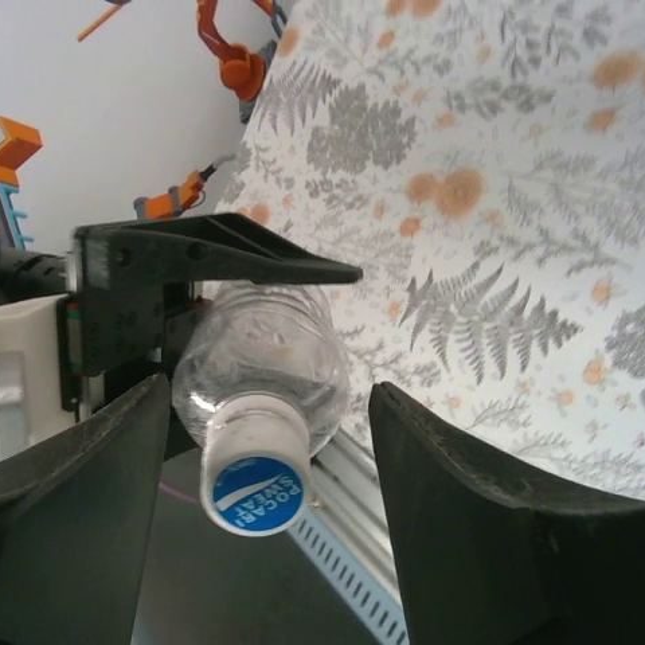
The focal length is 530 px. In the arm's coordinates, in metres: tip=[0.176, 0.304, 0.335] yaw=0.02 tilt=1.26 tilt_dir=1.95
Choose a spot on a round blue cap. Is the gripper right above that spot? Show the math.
Round blue cap: pixel (251, 495)
Spot straight below the gripper: (623, 422)
Error right in the picture ≈ -0.014 m
Error up in the picture ≈ -0.030 m
Picture right, in the arm's axes = (cos(yaw), sin(yaw)) = (cos(0.02), sin(0.02)) = (1.000, 0.020)
Picture up, in the arm's axes = (-sin(yaw), cos(yaw)) = (-0.020, 1.000)
Move = error right × picture right + error up × picture up = -0.014 × (1.000, 0.020) + (-0.030) × (-0.020, 1.000) = (-0.013, -0.030) m
Goal = tip + move = (0.176, 0.304) + (-0.013, -0.030) = (0.163, 0.274) m
Distance to move = √((-0.013)² + (-0.030)²) = 0.033 m
Lined up (within 0.02 m)? 0.033 ≥ 0.02, so no
